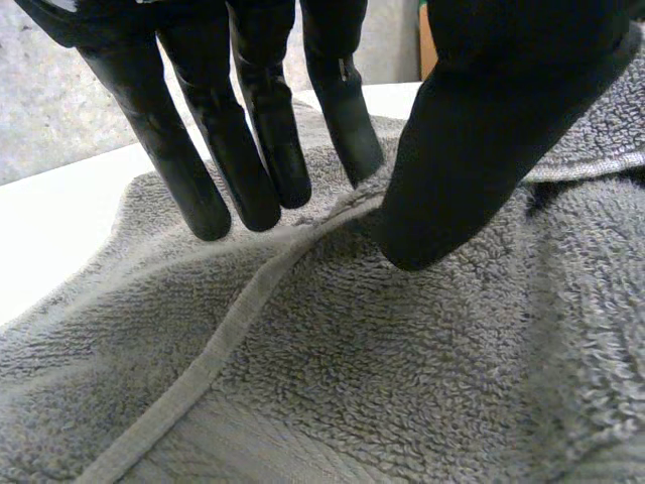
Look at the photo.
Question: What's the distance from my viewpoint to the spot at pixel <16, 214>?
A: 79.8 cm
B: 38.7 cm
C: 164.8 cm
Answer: B

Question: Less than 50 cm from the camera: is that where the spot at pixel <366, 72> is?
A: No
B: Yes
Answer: A

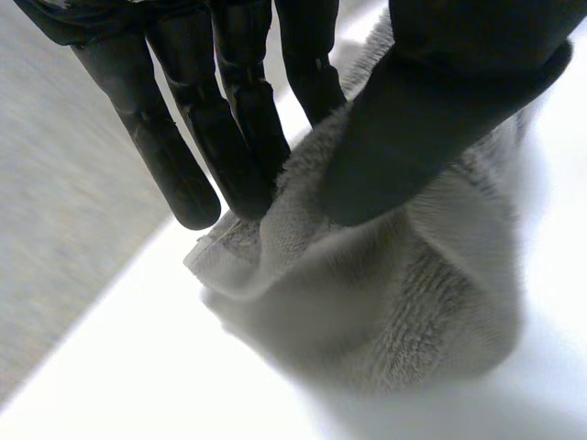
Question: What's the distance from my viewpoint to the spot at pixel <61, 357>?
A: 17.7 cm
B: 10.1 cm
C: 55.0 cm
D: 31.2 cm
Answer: C

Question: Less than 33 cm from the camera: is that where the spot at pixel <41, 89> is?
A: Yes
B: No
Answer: B

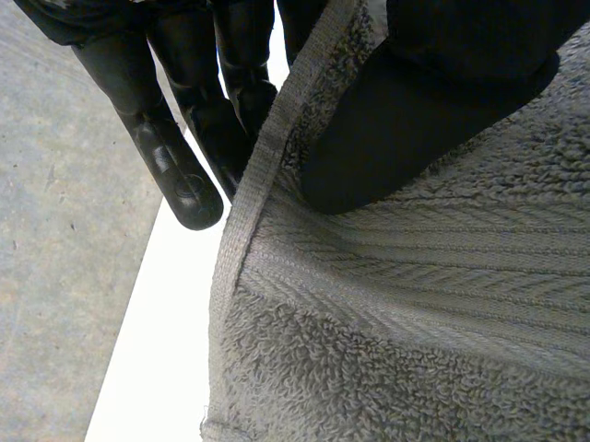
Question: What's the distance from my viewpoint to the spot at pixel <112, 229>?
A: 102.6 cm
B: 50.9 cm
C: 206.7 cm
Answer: B

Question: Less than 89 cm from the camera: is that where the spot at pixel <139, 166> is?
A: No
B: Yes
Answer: B

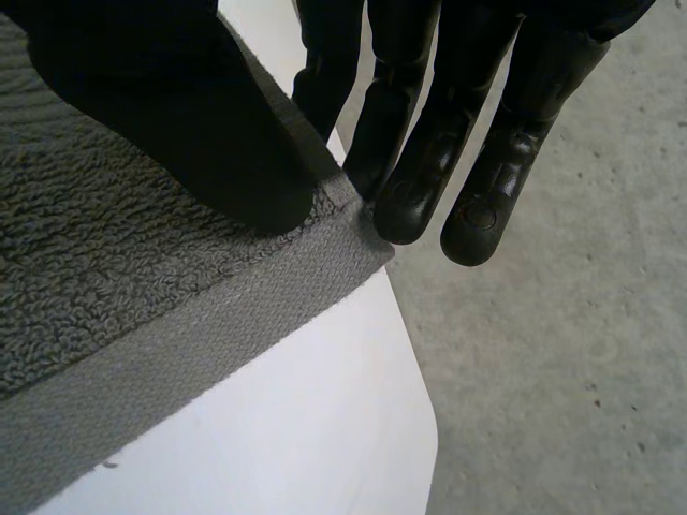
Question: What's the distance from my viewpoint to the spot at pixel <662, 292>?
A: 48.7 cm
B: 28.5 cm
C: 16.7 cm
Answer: A

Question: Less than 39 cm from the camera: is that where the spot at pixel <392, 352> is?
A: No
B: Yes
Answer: A

